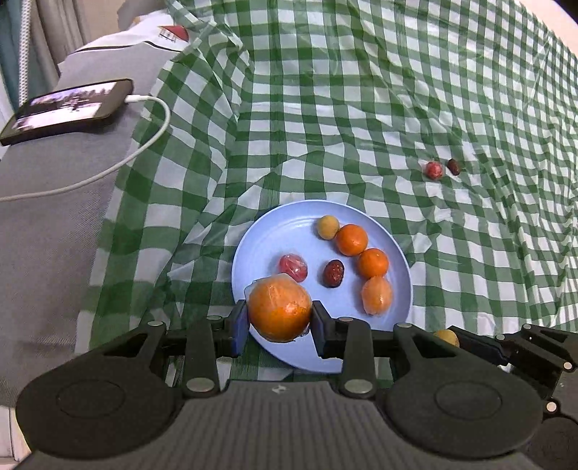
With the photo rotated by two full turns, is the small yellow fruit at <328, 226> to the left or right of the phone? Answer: Right.
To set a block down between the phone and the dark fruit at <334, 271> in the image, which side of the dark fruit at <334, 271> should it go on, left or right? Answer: Left.
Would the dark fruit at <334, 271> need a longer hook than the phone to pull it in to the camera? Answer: Yes.
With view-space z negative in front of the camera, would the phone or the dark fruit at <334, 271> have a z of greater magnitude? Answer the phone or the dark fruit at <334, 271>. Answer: The dark fruit.
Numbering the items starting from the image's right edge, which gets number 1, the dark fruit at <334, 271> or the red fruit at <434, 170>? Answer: The red fruit.
